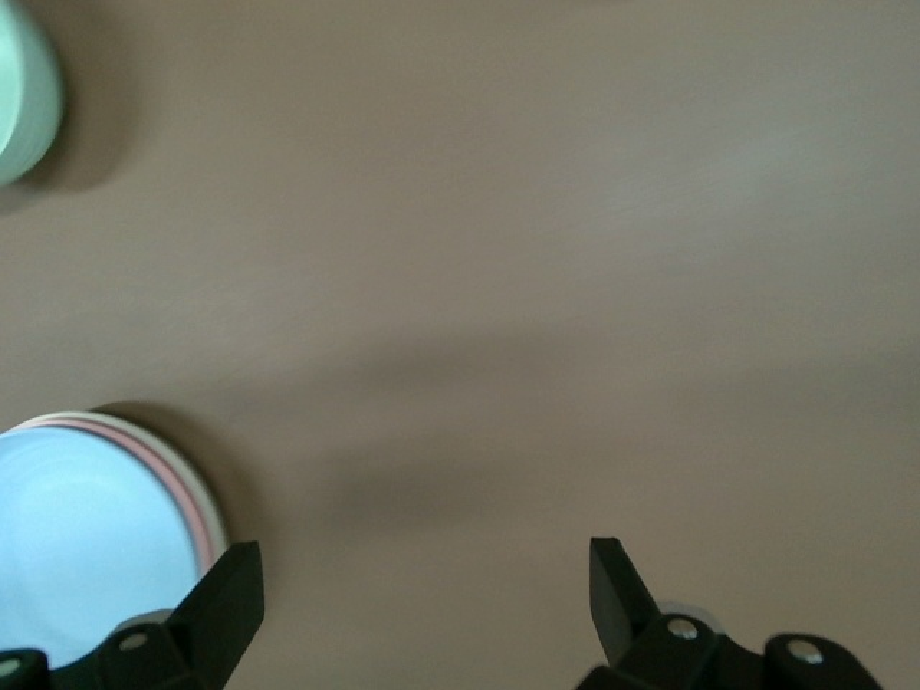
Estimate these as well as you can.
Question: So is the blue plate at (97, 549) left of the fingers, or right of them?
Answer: Left

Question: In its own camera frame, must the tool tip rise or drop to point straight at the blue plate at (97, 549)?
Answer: Down

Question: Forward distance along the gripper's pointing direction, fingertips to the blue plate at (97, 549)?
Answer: 200 mm

